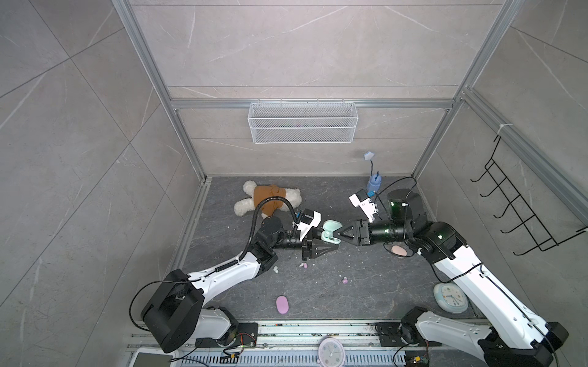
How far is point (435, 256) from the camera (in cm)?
46.2
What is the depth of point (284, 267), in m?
0.91
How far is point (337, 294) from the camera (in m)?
0.84
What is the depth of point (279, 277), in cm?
87.9
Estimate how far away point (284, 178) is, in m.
1.23
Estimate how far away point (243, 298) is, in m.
0.83
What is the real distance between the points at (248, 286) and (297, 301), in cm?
19.5
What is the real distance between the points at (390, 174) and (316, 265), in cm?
70.4
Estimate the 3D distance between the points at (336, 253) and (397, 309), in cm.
29.6
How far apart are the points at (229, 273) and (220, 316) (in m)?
0.19
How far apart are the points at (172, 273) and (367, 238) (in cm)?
43.7
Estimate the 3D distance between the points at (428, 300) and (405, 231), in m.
0.51
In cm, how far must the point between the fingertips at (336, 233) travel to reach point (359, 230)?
8.9
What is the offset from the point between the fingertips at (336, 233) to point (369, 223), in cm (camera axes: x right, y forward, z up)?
7.6, -5.7, 3.8
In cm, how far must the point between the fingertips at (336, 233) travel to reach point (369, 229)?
10.3
